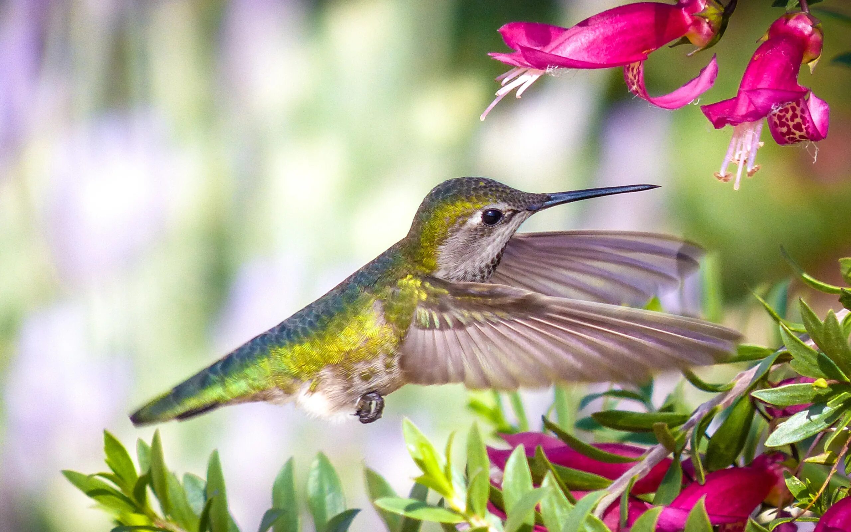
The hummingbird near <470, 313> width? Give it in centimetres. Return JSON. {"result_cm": 4.2}
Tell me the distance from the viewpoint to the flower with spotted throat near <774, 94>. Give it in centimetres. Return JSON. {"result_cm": 17.0}
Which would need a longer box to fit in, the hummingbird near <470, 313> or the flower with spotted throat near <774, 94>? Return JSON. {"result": "hummingbird"}
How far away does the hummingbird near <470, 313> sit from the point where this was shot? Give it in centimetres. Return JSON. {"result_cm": 22.2}
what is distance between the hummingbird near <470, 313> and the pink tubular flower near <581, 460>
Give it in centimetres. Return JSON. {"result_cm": 4.1}
